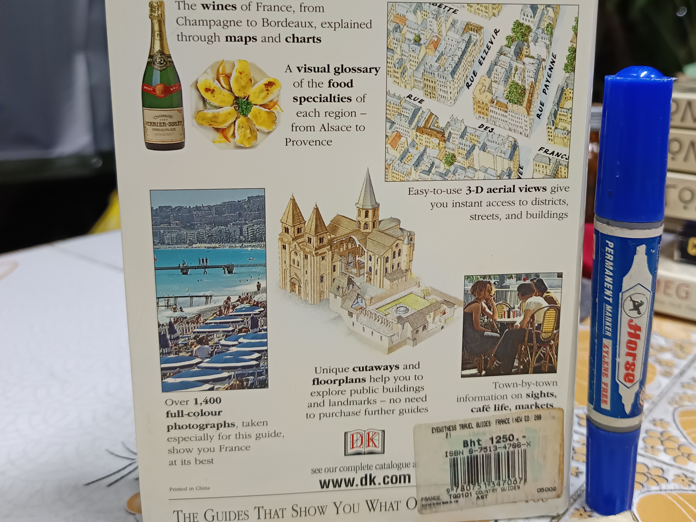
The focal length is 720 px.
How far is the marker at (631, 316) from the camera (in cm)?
22.0
